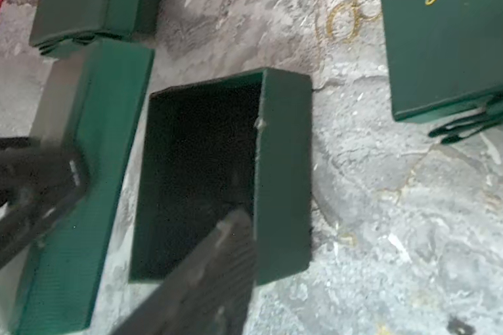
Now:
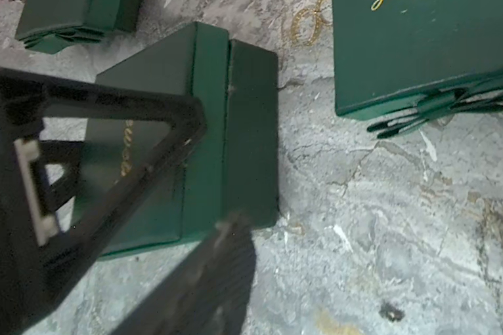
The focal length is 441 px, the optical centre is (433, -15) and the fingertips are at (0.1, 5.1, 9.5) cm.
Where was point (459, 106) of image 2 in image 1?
out of view
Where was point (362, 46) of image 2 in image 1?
[419, 43]
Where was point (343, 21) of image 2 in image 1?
[394, 17]
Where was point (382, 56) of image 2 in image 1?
[443, 54]
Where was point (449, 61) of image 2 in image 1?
out of view
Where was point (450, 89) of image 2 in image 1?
out of view
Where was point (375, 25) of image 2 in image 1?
[432, 21]
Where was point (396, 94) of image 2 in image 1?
[462, 95]
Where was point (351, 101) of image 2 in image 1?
[411, 105]
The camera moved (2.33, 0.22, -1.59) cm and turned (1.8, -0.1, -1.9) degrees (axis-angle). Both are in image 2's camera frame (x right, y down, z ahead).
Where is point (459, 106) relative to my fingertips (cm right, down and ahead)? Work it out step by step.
Match in image 1: out of view, so can't triangulate
Depth by eye: about 16.2 cm
Right of the camera: about 0.9 cm
Down from the camera: about 4.2 cm
From the fingertips = (right, down, depth) - fingertips = (0.9, 4.2, 16.2) - (0.1, 5.1, 9.5) = (0.8, -0.9, 6.7) cm
Between the fingers? no
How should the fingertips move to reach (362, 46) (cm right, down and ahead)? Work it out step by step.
Match in image 1: (419, 43)
Lens distortion: small
Corrected for the turn = (419, 43) rotated by (-1.8, 0.1, 1.9) degrees = (418, 57)
Parallax in x = 418 - 362 = 56 px
Pixels from centre = 418 - 433 = -15 px
Depth = (focal length * move right - pixels from centre * move ahead) / parallax = (441 * 2.33 - (-15) * (-1.59)) / 56 = (1027.53 - 23.85) / 56 = 1003.68 / 56 = 17.9 cm
Right of the camera: about -2.9 cm
Down from the camera: about 2.3 cm
From the fingertips = (right, down, depth) - fingertips = (-2.9, 2.3, 17.9) - (0.1, 5.1, 9.5) = (-3.0, -2.8, 8.4) cm
Between the fingers? no
